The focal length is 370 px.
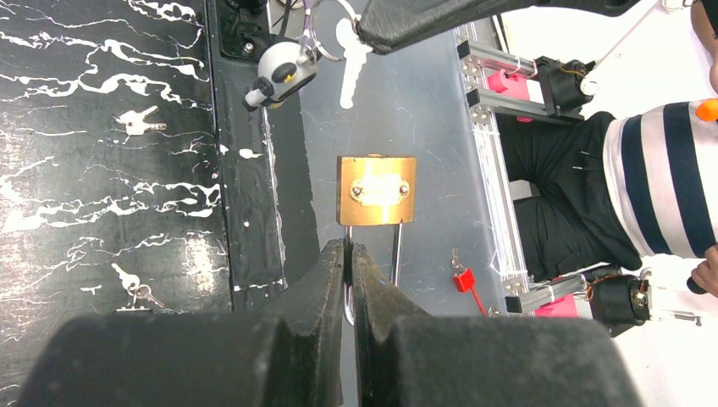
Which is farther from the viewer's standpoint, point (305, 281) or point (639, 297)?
point (639, 297)

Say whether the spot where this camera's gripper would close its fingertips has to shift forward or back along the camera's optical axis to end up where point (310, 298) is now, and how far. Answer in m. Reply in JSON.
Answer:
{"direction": "back", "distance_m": 0.061}

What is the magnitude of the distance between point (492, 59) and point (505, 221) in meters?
0.357

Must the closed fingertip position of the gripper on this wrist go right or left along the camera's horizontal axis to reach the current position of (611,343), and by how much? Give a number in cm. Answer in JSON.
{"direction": "right", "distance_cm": 2.6}

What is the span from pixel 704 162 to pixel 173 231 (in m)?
1.017

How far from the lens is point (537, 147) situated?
0.988 meters

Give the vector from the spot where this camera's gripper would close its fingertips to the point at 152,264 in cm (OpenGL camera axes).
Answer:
(-20.8, -4.3, -23.4)

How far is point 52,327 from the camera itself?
331mm

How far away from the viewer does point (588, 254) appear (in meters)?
0.901

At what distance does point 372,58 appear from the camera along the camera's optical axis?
0.624 m

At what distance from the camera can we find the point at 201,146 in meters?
0.437

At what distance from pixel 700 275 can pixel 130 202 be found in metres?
1.010

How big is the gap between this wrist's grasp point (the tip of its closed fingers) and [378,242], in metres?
0.408

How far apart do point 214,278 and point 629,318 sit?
86.1 cm

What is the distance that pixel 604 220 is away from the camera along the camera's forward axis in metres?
0.887

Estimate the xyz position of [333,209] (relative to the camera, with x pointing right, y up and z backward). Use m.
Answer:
(-0.027, -0.003, -0.521)

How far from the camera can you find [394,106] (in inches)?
24.81

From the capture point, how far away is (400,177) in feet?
0.440

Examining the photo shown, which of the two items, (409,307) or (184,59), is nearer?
(409,307)

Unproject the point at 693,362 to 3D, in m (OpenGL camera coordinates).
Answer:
(1.143, -0.520, -1.215)

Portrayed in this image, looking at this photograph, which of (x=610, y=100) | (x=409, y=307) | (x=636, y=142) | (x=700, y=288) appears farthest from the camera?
(x=610, y=100)

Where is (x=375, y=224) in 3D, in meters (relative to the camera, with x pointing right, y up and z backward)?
(0.009, -0.006, -0.136)

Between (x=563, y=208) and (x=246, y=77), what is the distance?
844 millimetres

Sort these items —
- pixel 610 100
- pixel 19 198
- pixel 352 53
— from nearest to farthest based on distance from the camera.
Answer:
pixel 352 53 → pixel 19 198 → pixel 610 100

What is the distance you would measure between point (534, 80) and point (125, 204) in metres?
0.936

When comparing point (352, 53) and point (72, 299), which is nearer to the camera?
point (352, 53)

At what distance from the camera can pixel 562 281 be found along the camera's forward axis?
31.22 inches
